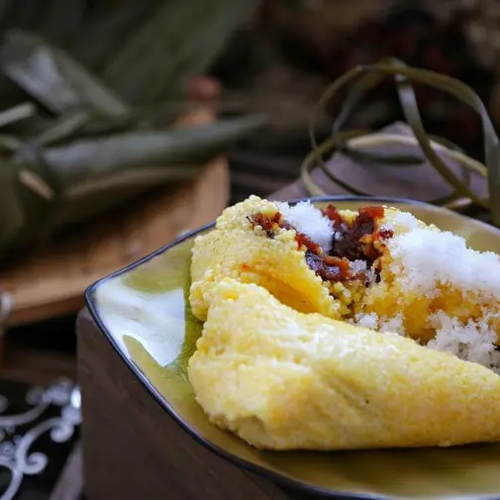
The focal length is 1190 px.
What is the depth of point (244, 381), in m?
0.308
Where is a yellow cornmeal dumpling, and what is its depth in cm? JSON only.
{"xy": [360, 384], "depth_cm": 31.0}
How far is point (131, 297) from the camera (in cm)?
35.1
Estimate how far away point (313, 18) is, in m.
0.723
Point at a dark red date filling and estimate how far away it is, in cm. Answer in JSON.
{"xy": [341, 245], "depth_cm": 35.8}
